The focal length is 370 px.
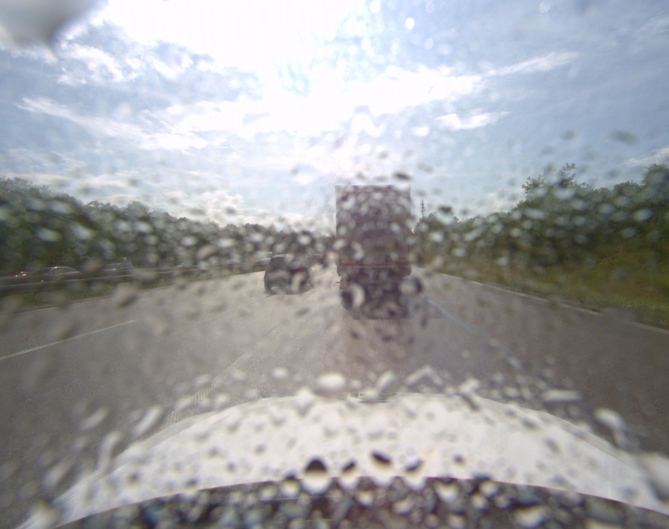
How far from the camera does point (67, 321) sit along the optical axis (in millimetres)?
9421

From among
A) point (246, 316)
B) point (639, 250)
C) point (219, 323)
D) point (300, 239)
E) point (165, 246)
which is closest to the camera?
point (219, 323)

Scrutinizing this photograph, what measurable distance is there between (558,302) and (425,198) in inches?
203

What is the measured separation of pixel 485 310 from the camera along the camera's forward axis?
9341mm

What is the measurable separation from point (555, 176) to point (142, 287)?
101 feet

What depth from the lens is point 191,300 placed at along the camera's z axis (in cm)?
1287

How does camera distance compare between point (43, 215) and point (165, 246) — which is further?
point (165, 246)

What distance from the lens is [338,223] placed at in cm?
1245

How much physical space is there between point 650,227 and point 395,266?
13582 millimetres

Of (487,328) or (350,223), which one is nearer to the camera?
(487,328)

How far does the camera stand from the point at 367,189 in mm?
12320

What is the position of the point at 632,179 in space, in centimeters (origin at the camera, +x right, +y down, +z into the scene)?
(1855, -518, 2135)

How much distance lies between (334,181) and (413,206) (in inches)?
109

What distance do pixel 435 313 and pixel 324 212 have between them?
5.27 meters

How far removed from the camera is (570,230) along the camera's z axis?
2465 centimetres

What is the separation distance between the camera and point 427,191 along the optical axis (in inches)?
469

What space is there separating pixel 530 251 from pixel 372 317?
74.3 feet

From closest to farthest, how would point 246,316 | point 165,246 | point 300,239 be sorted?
1. point 246,316
2. point 300,239
3. point 165,246

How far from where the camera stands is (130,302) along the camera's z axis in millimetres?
13056

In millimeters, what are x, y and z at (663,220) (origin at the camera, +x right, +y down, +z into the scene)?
(14812, -1952, 15452)

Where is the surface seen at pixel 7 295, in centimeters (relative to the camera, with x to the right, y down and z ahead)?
(-983, 89, 1206)

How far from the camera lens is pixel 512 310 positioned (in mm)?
9277

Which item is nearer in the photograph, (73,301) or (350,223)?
(350,223)
